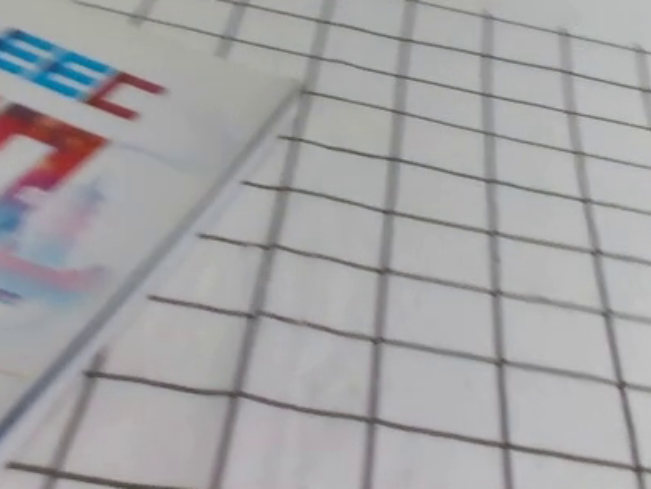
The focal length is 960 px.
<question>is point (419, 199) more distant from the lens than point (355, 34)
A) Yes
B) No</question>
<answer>B</answer>
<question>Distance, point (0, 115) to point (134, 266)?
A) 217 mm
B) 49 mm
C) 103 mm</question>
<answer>C</answer>
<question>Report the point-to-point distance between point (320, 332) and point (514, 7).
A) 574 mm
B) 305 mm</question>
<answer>B</answer>
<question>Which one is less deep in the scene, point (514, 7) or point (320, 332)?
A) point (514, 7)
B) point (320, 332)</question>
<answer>B</answer>
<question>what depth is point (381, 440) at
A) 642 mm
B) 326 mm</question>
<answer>B</answer>
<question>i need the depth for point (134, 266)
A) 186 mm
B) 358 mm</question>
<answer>B</answer>
